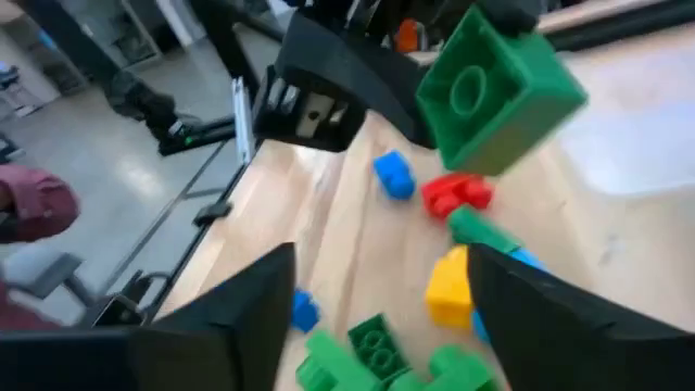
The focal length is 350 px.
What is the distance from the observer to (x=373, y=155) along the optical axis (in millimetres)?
478

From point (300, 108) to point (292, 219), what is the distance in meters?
0.278

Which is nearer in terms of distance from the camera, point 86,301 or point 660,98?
point 660,98

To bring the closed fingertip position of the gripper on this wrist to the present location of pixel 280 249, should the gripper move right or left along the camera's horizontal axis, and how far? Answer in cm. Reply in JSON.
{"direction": "left", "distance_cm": 3.0}

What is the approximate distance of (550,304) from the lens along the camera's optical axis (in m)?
0.069

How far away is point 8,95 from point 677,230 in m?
6.043

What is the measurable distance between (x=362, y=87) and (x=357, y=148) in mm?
378

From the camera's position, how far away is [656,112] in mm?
352

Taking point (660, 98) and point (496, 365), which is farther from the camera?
point (660, 98)

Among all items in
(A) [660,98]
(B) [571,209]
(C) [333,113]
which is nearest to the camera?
(C) [333,113]

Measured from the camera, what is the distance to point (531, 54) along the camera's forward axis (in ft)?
0.263

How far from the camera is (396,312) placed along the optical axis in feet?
0.941

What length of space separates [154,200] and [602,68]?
2.435 meters

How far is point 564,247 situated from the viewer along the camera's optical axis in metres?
0.277

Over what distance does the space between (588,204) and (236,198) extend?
1.432 ft

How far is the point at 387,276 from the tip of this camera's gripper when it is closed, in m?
0.216

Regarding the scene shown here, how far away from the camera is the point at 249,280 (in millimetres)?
77

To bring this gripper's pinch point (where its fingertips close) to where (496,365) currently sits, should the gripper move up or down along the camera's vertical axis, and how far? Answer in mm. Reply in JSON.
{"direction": "down", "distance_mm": 93}

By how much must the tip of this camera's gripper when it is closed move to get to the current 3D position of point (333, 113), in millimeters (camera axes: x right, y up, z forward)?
(-18, 60, 67)

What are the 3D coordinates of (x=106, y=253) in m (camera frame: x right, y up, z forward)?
(-1.388, -0.323, 1.989)

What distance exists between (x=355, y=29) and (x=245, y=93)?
20.05 inches

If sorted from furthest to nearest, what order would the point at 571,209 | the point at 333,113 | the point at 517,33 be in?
1. the point at 571,209
2. the point at 333,113
3. the point at 517,33

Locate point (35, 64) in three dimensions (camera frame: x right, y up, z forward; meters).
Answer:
(-3.872, 1.632, 4.282)

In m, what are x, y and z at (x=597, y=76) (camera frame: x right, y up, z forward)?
(0.310, 0.150, 0.434)

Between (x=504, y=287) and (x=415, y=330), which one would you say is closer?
(x=504, y=287)

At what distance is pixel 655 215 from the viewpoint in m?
0.269

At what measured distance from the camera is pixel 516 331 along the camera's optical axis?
8.0 cm
